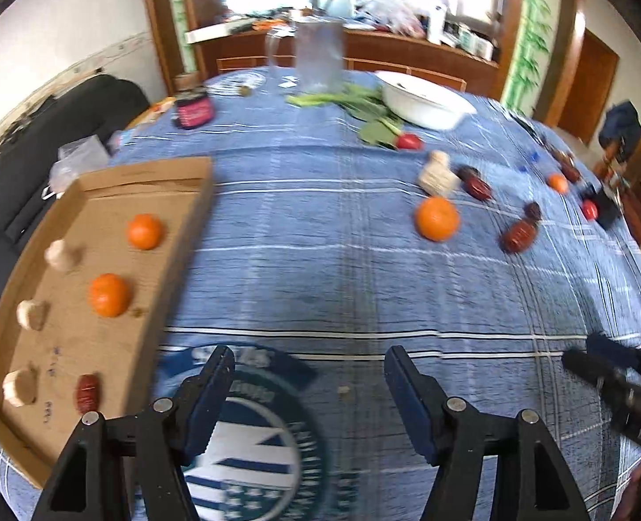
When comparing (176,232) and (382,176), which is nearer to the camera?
(176,232)

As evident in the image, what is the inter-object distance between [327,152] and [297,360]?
21.7 centimetres

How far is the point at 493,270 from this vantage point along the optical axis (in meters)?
0.20

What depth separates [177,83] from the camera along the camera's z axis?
0.28 meters

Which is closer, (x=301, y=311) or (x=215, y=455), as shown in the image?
(x=215, y=455)

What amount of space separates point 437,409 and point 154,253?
0.23 meters

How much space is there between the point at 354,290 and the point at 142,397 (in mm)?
159

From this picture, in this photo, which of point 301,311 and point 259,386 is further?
point 301,311

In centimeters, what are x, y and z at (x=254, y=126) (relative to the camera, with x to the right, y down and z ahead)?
(-8.8, -18.4, 33.0)

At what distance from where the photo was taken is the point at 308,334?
0.17m

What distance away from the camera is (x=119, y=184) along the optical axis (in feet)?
0.77

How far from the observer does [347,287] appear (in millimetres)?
186

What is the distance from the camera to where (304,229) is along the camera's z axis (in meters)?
0.22

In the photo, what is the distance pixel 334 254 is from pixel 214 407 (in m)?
0.14

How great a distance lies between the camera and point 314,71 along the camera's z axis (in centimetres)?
34.4

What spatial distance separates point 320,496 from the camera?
0.348ft

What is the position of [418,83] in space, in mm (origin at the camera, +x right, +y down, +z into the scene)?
(163, -292, 356)

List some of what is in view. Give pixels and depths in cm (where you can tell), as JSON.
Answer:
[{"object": "red date", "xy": [87, 392]}, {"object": "shallow cardboard tray", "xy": [179, 228]}, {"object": "blue plaid tablecloth", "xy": [338, 263], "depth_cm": 19.8}]
